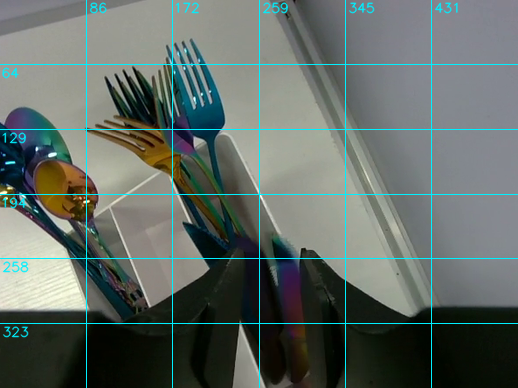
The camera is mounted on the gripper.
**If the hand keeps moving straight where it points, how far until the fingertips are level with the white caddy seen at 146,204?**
Approximately 3.8 inches

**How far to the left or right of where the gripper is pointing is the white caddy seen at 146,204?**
3.9 inches to the left

